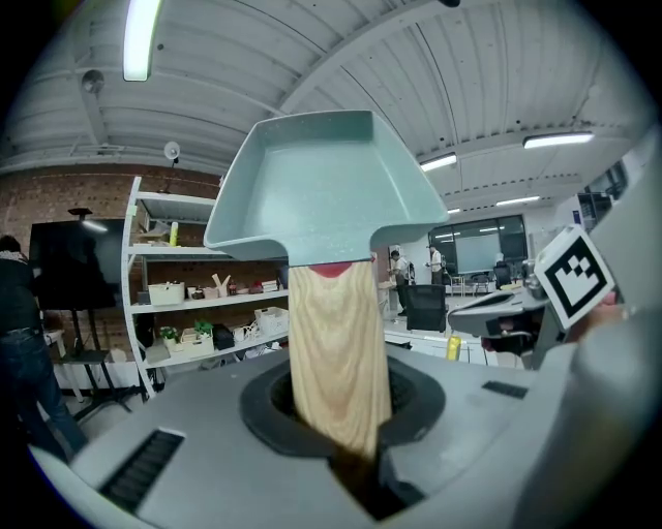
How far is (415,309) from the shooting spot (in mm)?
1794

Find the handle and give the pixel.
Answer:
[336,351]

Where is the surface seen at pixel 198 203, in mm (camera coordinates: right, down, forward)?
(-1140, -516, 1029)

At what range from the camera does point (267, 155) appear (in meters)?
0.158

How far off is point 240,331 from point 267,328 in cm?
29.7

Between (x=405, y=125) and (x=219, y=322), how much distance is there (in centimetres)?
333.7

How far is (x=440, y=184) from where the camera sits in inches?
109.62

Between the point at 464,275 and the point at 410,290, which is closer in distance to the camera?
the point at 410,290

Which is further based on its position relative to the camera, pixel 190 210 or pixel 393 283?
pixel 393 283

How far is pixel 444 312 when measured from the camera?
1578 mm

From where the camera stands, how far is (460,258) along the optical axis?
4.563 metres

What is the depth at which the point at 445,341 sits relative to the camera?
0.689 meters

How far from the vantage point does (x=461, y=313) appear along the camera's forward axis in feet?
0.540

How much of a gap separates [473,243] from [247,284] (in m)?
6.417

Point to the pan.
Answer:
[321, 186]

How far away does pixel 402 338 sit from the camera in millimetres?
825

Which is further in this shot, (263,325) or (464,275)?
(464,275)

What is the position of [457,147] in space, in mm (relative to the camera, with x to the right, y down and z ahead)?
(1802, -1690, 1571)

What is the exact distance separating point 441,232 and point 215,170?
643.8cm
